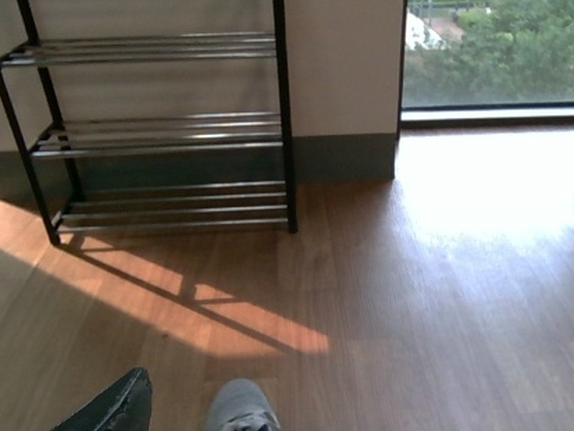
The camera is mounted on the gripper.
Q1. Pixel (x=260, y=331) — depth in centimeters? Digits only.
A1. 87.5

Q2. What distance separates pixel (x=378, y=225) from the camera in centimeters? Digits only.
A2. 115.3

Q3. what is distance of pixel (x=451, y=306) to the camera
Use centimeters. Digits only.
A3. 90.4

Q4. What's the depth to pixel (x=45, y=43) in centimeters? Digits only.
A4. 116.3

Q5. Does pixel (x=489, y=20) fall at a range of less than 300 centimetres from the camera?
A5. Yep.

Q6. Which object has the greater depth, pixel (x=513, y=196) or pixel (x=434, y=57)?
A6. pixel (x=434, y=57)

Q7. Quick check: how far is pixel (x=489, y=20) from pixel (x=378, y=225) in centimeters? Digits only.
A7. 80.0

